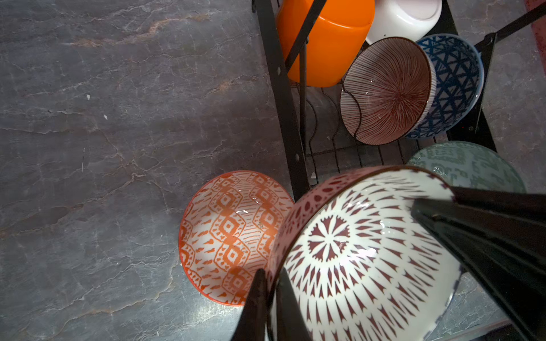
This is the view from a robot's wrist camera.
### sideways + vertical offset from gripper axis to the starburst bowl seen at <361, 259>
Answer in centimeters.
right: 6.6 cm / down: 3.1 cm

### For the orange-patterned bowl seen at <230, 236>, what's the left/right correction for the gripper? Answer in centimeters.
left: 4.8 cm

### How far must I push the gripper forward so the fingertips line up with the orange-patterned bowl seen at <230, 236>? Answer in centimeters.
10.5 cm

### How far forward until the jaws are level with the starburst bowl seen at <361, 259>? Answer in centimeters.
3.5 cm

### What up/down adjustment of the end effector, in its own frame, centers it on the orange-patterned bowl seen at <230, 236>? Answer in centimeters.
down: 7.9 cm

